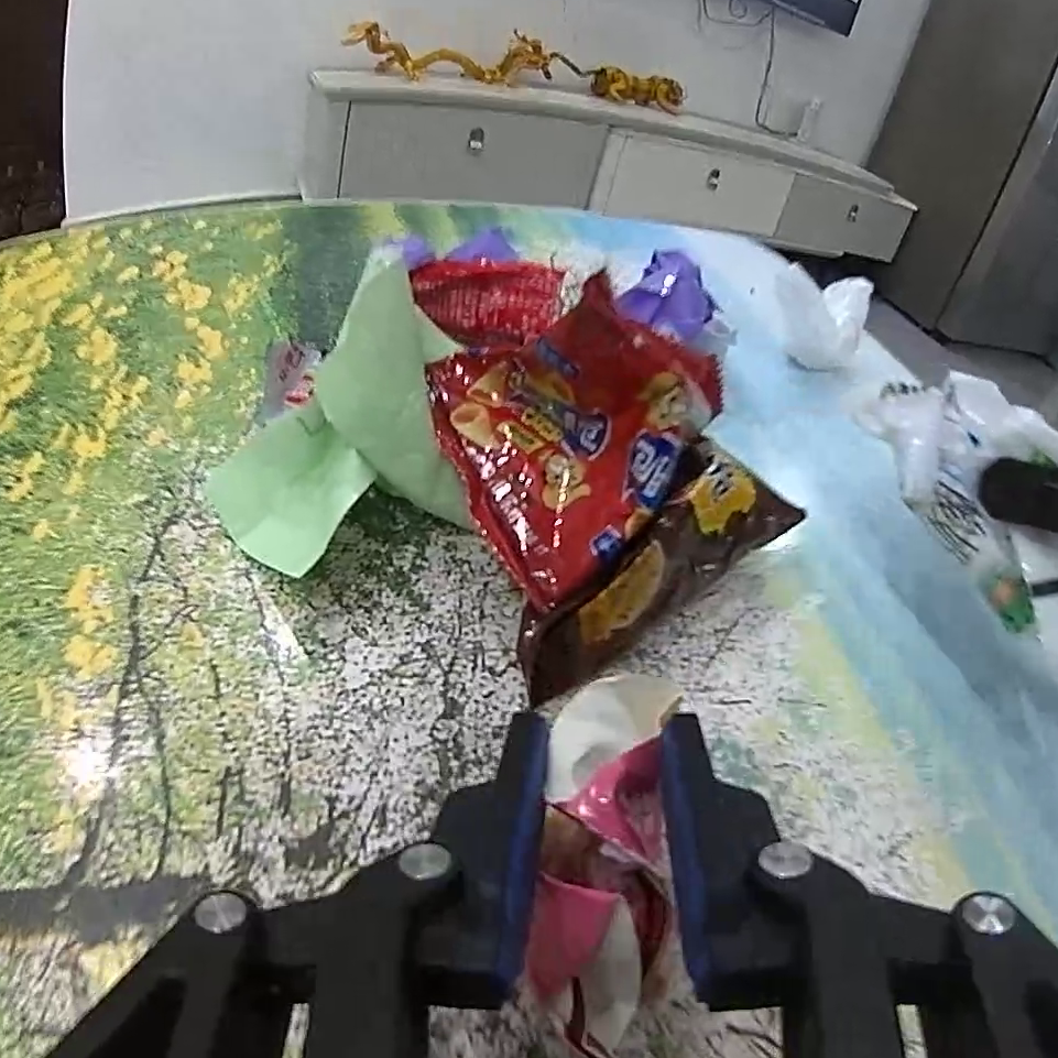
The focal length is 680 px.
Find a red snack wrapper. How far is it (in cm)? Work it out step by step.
Location: (563, 437)
Edges: (530, 343), (648, 522)
Apparent size = √((648 - 530)² + (522 - 343)²) = 214 px
Real size ≈ 5.2 cm
Depth = focal length · real size / apparent size = 680 · 5.2 / 214 = 16.5 cm
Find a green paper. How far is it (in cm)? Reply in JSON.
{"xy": [282, 497], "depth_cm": 17.3}
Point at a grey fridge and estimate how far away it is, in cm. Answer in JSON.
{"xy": [1040, 79], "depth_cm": 132.3}
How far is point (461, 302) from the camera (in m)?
0.218
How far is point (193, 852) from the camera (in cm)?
11.3
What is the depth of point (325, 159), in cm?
106.4
